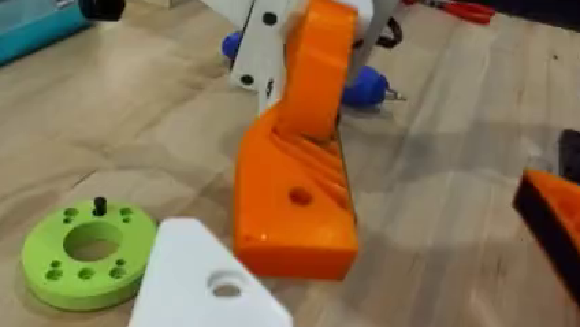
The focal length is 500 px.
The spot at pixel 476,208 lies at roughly forty-five centimetres from the camera.
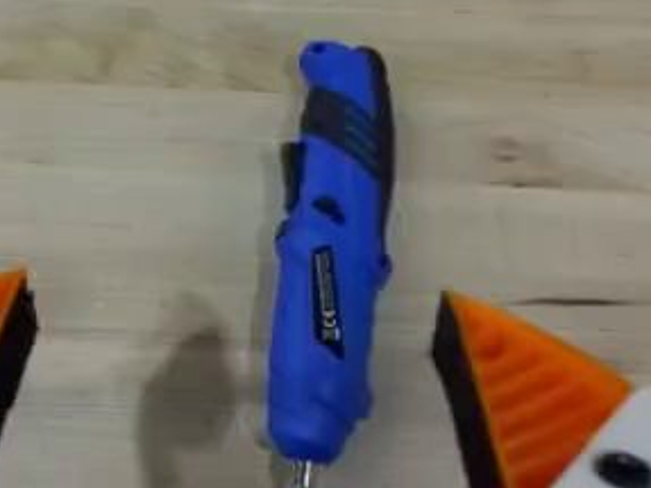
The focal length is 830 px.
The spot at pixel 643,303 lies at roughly forty-four centimetres from the camera.
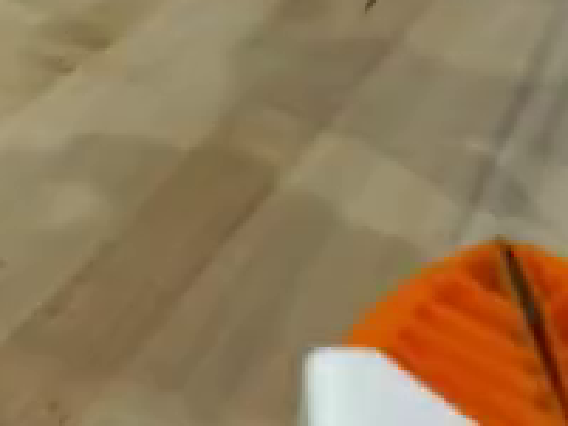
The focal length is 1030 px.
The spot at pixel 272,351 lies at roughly forty-one centimetres from the camera.
